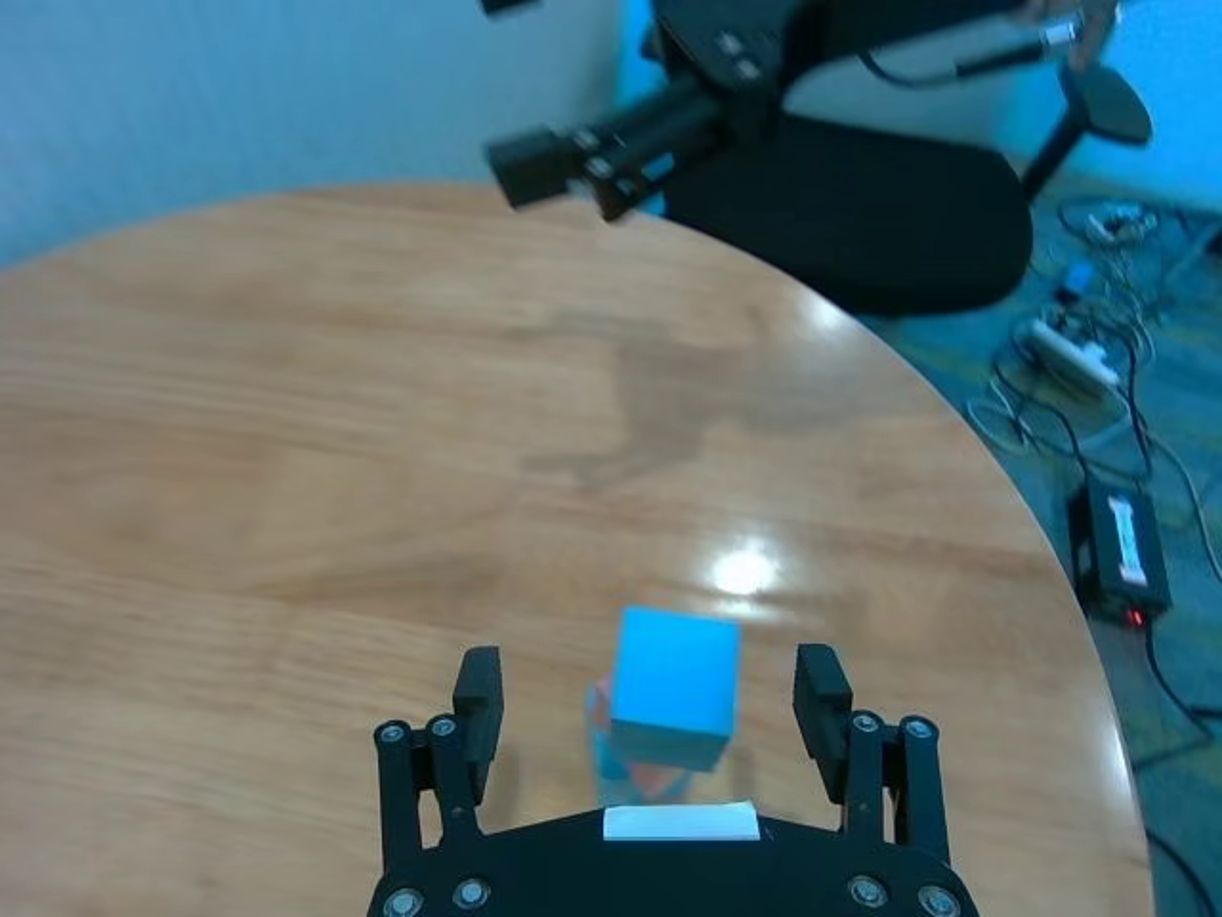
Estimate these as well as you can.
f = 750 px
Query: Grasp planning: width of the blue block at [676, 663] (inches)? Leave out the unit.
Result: 1.1
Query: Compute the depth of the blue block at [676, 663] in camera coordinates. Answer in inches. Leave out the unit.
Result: 7.3
